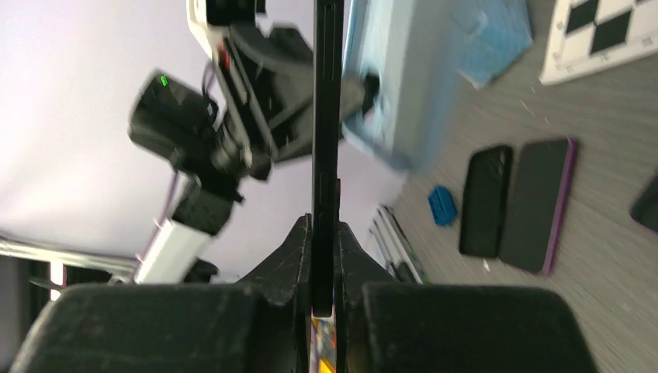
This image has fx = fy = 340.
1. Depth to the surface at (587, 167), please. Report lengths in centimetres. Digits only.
32.1
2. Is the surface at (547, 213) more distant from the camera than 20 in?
nope
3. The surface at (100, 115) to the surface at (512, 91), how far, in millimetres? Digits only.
750
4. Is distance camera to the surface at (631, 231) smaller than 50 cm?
yep
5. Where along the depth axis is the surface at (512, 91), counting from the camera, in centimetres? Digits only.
45.3
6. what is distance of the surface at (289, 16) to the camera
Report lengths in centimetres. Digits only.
64.5
